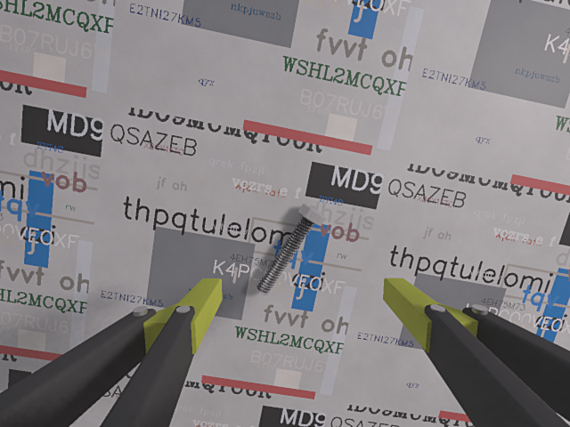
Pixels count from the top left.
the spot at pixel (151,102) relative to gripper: left 4.3 inches / up 4.4 inches / forward 3.3 inches
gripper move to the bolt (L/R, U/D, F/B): left 0.2 inches / up 0.0 inches / forward 2.8 inches
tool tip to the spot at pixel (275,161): 4.3 inches
